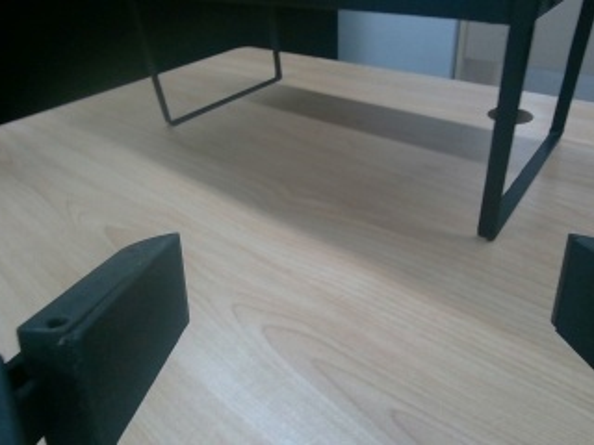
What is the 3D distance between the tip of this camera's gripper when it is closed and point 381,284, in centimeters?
20.7

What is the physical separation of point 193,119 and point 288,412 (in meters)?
0.511

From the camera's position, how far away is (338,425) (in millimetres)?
224

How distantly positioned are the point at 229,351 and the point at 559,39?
1.624m

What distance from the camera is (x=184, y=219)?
412mm

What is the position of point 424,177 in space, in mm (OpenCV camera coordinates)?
(140, -50, 434)

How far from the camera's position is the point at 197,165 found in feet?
1.666

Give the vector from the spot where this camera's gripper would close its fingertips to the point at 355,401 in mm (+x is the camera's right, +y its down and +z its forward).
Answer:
(15, 99, 123)

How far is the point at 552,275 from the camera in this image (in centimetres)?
29.4

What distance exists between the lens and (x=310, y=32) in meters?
1.586

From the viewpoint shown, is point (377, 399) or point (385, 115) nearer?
point (377, 399)

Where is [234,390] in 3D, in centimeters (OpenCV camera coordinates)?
(-3.7, 10.3, 25.1)

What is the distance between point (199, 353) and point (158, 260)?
0.211 m

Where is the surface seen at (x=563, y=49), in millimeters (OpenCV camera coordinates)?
(952, -622, 1354)

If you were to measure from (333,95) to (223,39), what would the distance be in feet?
2.306

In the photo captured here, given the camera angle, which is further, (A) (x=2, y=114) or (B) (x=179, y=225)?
(A) (x=2, y=114)

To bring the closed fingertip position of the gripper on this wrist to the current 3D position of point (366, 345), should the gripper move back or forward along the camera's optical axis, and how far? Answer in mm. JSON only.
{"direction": "forward", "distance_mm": 154}

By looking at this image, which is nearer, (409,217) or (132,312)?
(132,312)

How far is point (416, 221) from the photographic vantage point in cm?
36.9

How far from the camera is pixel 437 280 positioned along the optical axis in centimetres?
30.4

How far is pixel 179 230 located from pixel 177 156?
0.567ft

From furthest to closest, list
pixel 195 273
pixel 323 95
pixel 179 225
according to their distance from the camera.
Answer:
pixel 323 95, pixel 179 225, pixel 195 273

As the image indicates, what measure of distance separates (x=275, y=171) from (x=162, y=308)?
39.7cm

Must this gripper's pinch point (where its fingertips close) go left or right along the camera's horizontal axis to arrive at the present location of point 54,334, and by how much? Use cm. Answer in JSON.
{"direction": "left", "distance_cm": 5.3}

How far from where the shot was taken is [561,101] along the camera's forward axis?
16.79 inches

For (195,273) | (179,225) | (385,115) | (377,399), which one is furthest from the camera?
(385,115)

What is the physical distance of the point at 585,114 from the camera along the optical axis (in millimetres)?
526
